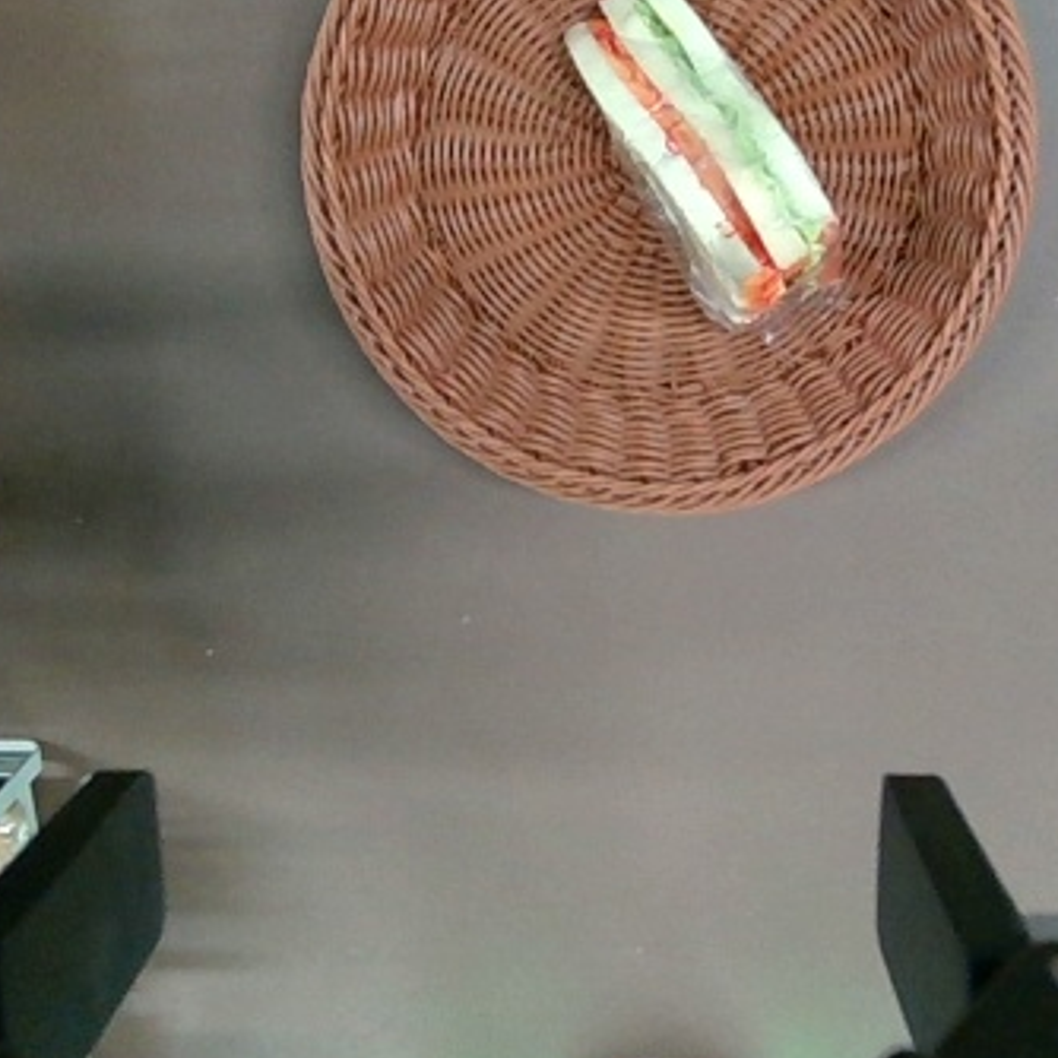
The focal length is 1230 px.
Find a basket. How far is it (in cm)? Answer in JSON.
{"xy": [457, 305], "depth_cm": 55.2}
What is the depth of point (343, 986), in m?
0.682
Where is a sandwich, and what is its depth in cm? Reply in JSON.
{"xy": [704, 153], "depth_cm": 45.0}
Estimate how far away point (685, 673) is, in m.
0.615
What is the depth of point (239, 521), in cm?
60.7
